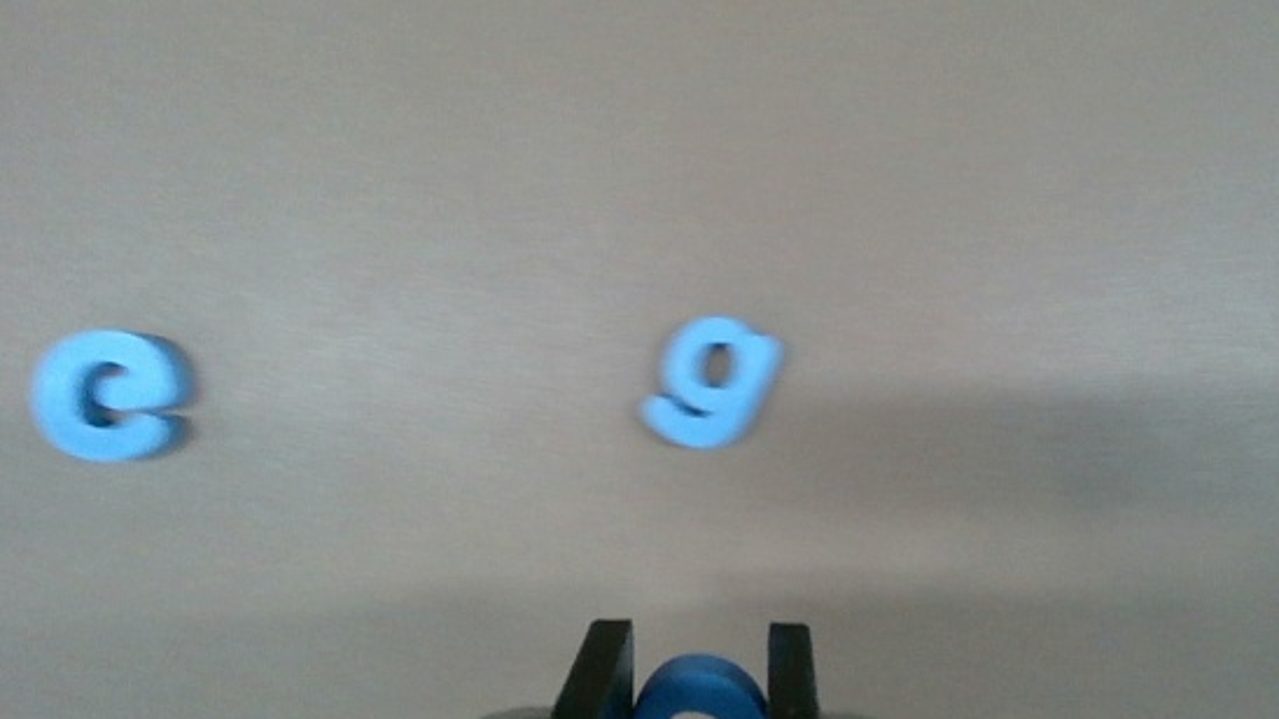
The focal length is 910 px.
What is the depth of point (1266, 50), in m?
0.239
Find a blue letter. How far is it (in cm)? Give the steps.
Pixel: (101, 386)
Endpoints: (112, 332), (112, 461)
Size in the image = 461 − 332 = 129 px
Physical size ≈ 3.1 cm
Distance = focal length × physical size ÷ size in the image = 910 × 3.1 ÷ 129 = 21.9 cm
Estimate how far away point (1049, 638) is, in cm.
23.0
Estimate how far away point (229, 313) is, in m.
0.224
